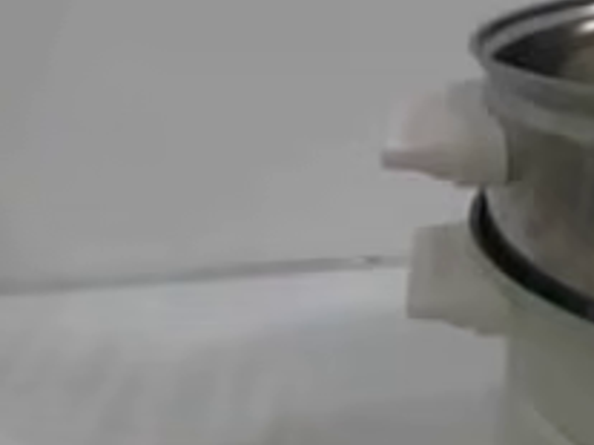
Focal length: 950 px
Question: Give me the depth of point column 431, row 239. (Unit: cm)
Answer: 40.2 cm.

Question: How far into the scene is point column 127, row 173, counting from the camera? (Unit: cm)
Answer: 72.3 cm.

Question: what is distance of point column 342, row 104 to the camera
(Unit: cm)
Answer: 69.2 cm.

Question: Give an estimate of the distance between point column 55, row 33 and point column 540, row 179. (Unit: cm)
Answer: 48.0 cm.

Question: Of the two, point column 540, row 179 and point column 55, row 33, which one is farther back?
Answer: Point column 55, row 33.

Question: Can you tell how far point column 236, row 400 is from the camera? (Unit: cm)
Answer: 55.7 cm.

